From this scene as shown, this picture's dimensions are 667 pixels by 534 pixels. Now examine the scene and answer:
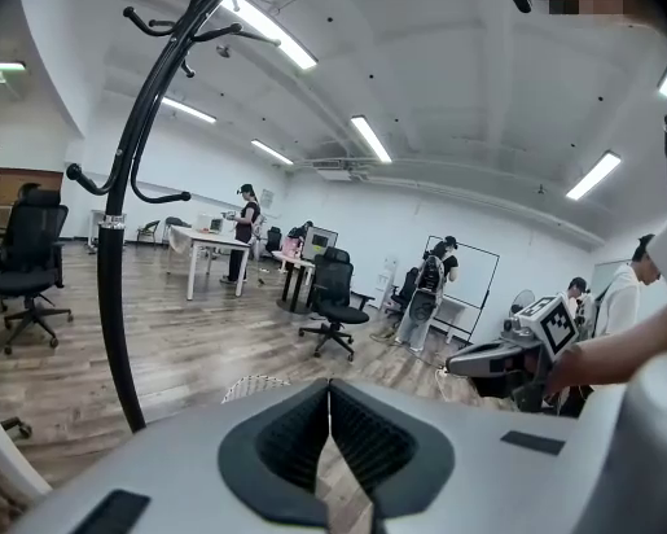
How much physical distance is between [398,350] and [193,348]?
2.277 meters

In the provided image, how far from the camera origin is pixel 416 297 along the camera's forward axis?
237.5 cm

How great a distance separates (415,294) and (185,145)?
5627 mm

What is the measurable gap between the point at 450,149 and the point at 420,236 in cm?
189.6

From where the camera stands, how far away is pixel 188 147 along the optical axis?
3.597 m

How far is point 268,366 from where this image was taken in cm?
136.7

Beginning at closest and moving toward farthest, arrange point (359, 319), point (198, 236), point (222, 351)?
point (222, 351) → point (359, 319) → point (198, 236)

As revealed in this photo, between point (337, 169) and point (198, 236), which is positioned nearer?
point (198, 236)

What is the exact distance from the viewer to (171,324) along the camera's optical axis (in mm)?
1385

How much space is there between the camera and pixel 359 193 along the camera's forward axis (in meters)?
4.885

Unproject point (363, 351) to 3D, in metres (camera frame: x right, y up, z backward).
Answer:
(0.345, -0.958, -2.067)

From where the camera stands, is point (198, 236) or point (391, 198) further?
point (391, 198)

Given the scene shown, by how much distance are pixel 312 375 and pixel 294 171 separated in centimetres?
632.9

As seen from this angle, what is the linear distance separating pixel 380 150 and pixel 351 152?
4.869 feet

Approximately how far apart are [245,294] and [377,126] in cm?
388.2

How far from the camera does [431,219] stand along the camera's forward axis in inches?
155.04

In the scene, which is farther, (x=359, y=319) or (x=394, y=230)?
(x=394, y=230)

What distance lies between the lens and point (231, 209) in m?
5.022

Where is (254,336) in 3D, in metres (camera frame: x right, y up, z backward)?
(-0.767, -0.665, -1.722)

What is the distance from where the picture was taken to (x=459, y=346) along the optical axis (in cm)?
306.1

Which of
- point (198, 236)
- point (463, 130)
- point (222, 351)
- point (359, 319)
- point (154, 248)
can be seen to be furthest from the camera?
point (154, 248)

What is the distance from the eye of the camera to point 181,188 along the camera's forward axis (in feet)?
12.573

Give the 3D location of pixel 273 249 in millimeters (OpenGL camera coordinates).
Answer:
(-1850, 565, -5922)
